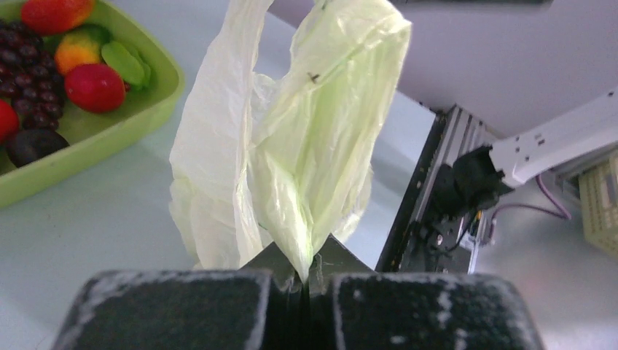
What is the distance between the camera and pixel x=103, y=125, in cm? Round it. 48 cm
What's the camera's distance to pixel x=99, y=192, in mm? 434 mm
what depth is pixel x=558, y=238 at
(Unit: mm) 660 mm
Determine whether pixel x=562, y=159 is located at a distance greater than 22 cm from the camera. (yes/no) yes
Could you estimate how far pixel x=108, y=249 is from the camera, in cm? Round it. 40 cm
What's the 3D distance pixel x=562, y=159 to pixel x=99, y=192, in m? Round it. 0.64 m
